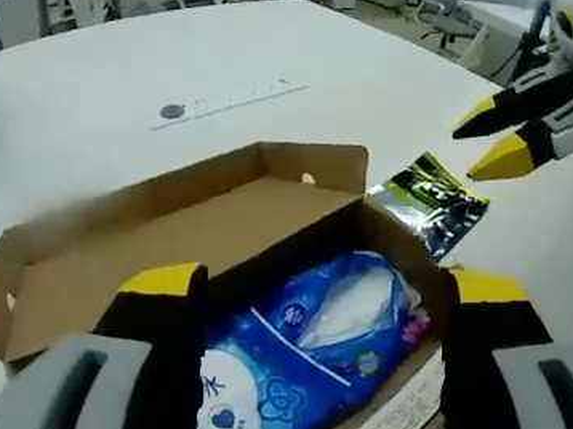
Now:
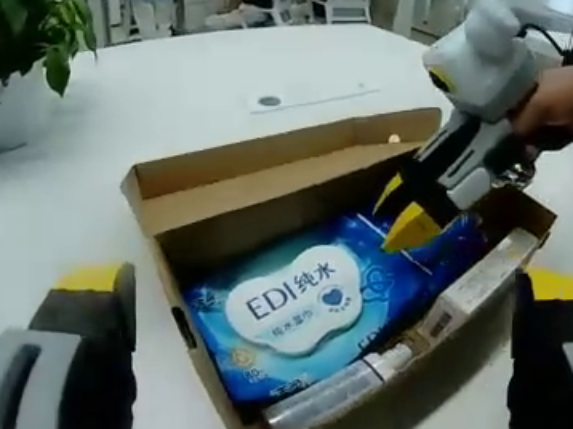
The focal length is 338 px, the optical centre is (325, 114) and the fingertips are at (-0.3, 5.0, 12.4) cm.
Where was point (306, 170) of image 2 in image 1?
[196, 226]
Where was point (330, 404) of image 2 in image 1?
out of view
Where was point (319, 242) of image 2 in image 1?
[206, 346]
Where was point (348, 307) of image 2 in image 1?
out of view
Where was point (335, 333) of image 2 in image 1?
out of view
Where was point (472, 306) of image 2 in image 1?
out of view
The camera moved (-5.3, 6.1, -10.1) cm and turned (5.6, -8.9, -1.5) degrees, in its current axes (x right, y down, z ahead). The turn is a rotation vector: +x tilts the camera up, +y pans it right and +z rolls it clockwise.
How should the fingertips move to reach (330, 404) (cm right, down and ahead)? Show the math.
Same point in image 1: out of view, so can't triangulate
Depth ≈ 15.2 cm
Right of the camera ≈ 0.3 cm
Down from the camera ≈ 18.0 cm
Offset = (right, down, depth) − fingertips = (0.3, 18.0, 15.2) − (-0.3, 5.0, 12.4) = (0.6, 13.0, 2.8) cm
Is that point where the fingertips would close? no
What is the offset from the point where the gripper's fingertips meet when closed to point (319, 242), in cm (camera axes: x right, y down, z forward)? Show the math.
Same point in image 1: (206, 346)
Lens distortion: too large to triangulate
Depth ≈ 26.9 cm
Right of the camera ≈ -0.6 cm
Down from the camera ≈ 10.7 cm
Offset = (right, down, depth) − fingertips = (-0.6, 10.7, 26.9) − (-0.3, 5.0, 12.4) = (-0.3, 5.7, 14.5) cm
Is that point where the fingertips would close? no
